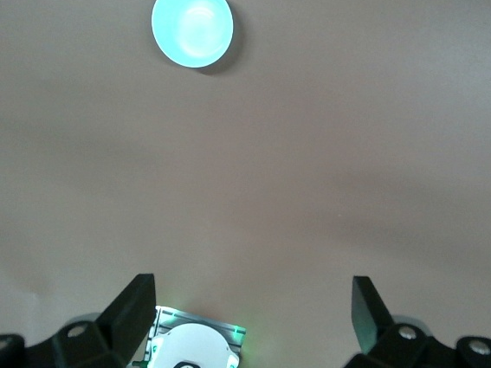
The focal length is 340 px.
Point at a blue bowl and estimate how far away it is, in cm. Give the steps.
Location: (191, 12)
Opposite edges: (151, 23), (232, 23)
Apparent span = 232 - 151 = 81 px
Real span ≈ 11.8 cm
Distance = focal length · real span / apparent span = 340 · 11.8 / 81 = 49.5 cm
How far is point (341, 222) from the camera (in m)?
0.619
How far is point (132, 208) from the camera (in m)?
0.624
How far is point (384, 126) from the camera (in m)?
0.565
